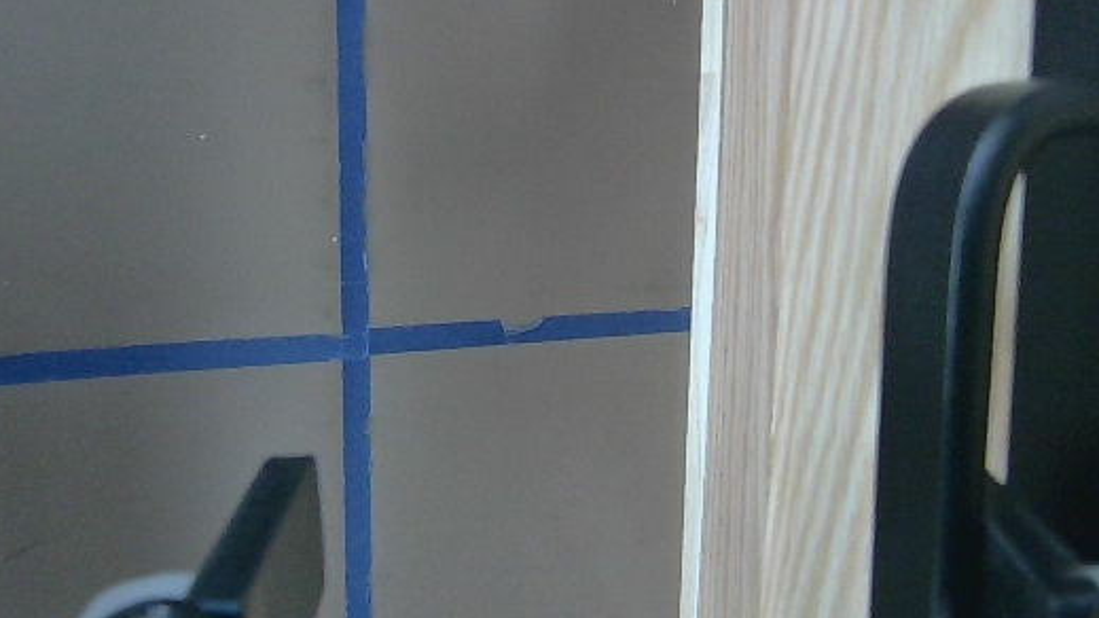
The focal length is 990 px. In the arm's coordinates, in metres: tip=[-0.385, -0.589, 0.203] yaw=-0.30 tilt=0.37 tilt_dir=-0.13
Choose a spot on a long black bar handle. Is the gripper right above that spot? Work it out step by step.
Long black bar handle: pixel (970, 153)
Going straight down, the gripper lands at: (385, 279)
Error right in the picture ≈ 0.032 m
Error up in the picture ≈ 0.054 m
Picture right, in the arm's axes = (cos(yaw), sin(yaw)) = (cos(-0.30), sin(-0.30)) = (0.955, -0.296)
Picture up, in the arm's axes = (-sin(yaw), cos(yaw)) = (0.296, 0.955)
Move = error right · picture right + error up · picture up = 0.032 · (0.955, -0.296) + 0.054 · (0.296, 0.955) = (0.047, 0.042) m
New position = tip + move = (-0.385, -0.589) + (0.047, 0.042) = (-0.338, -0.547) m
Distance to move = √(0.047² + 0.042²) = 0.063 m
Lined up (within 0.02 m)? 0.063 ≥ 0.02, so no
